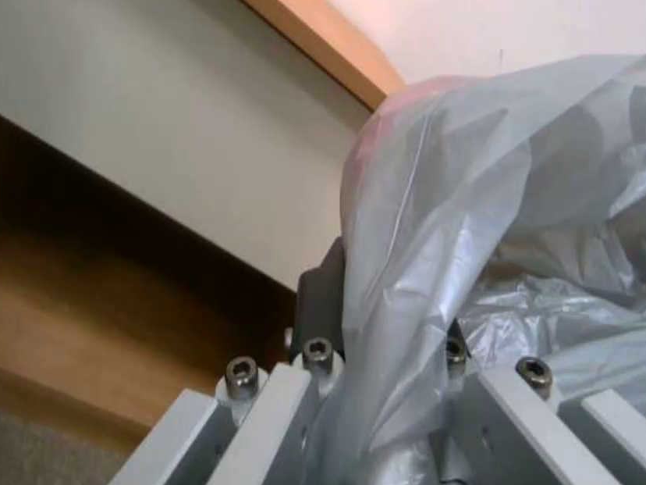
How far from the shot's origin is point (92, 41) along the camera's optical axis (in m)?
0.26

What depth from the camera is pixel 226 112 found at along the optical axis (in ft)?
0.92

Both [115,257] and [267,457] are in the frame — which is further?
[115,257]

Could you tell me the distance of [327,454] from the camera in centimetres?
9.6

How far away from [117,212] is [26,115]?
34.3cm

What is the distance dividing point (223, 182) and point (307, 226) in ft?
0.24

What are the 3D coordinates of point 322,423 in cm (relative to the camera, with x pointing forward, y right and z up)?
(9.5, 0.0, -3.4)

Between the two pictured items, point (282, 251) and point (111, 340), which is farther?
point (111, 340)

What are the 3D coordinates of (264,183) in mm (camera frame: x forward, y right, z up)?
(307, -46, 36)

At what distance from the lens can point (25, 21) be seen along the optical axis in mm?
251

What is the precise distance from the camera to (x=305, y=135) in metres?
0.29

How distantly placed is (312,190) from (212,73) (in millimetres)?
99

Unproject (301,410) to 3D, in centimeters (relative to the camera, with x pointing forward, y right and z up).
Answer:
(8.6, -0.5, -2.9)

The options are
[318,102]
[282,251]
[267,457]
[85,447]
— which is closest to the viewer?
[267,457]

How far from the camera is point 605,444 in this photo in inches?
2.96

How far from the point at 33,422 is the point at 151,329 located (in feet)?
0.47

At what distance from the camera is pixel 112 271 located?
1.729ft

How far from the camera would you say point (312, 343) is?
103 millimetres

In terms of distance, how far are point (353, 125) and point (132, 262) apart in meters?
0.41

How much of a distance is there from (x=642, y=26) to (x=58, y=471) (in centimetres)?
92.9

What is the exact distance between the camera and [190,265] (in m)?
0.62

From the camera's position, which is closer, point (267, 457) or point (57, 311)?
point (267, 457)

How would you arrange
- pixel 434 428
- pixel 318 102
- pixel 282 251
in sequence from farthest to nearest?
pixel 282 251
pixel 318 102
pixel 434 428
